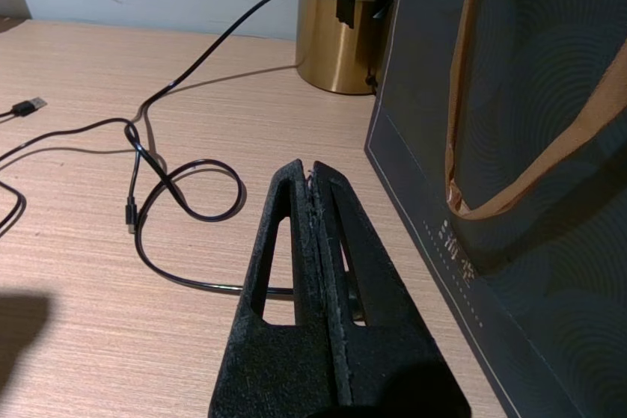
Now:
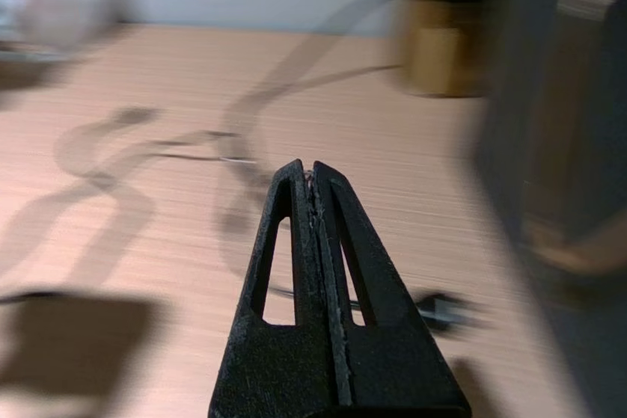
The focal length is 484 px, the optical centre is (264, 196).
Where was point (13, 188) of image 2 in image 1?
out of view
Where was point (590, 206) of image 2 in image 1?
[480, 173]
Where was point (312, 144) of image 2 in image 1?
[222, 137]
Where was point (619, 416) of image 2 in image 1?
[513, 379]
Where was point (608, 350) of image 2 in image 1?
[502, 314]
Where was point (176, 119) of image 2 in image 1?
[75, 113]
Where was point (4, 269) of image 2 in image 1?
out of view
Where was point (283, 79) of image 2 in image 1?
[191, 76]
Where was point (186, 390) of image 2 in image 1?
[76, 392]
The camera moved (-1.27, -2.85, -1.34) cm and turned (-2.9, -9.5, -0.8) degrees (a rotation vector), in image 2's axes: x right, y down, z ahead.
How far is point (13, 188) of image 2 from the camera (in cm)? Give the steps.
Same point in image 1: out of view, so can't triangulate
Estimated depth ≈ 46.8 cm
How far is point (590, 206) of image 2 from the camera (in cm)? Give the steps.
Same point in image 1: (480, 173)
Lens distortion: small
Without the rotation = (480, 173) rotated by (2.9, 9.5, 0.8) degrees = (587, 149)
Disparity in y = 149 - 206 = -57 px
Pixels from centre = 149 - 196 = -47 px
Depth = (focal length × move down - pixels from centre × move ahead) / disparity = (484 × (-2.85) - (-47) × (-1.34)) / (-57) = (-1379.4 - 62.98) / (-57) = -1442.38 / (-57) = 25.3 cm
